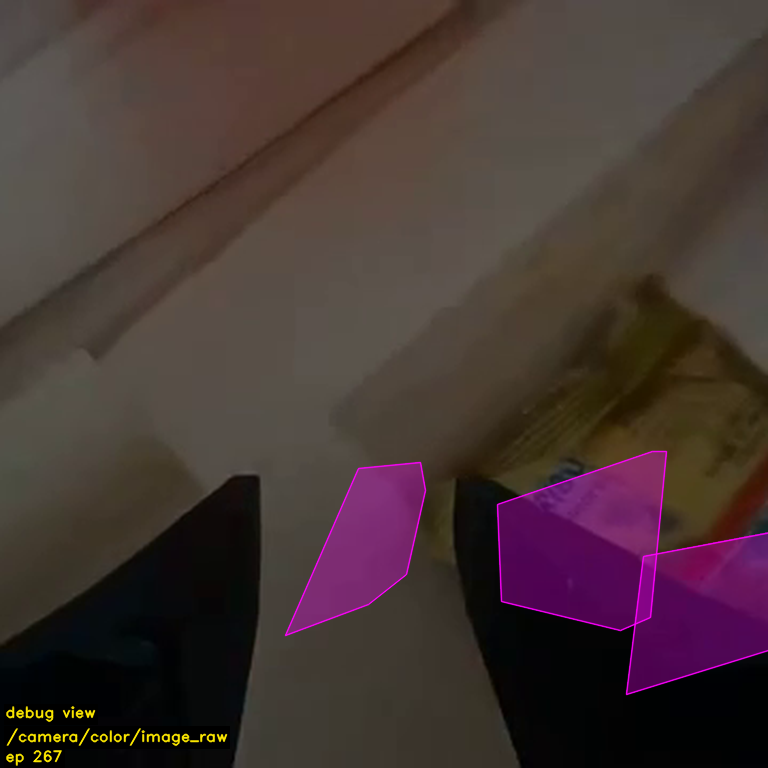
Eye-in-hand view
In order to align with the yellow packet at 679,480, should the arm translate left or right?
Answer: Right.
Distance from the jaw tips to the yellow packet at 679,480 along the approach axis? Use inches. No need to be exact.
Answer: 1 inch.
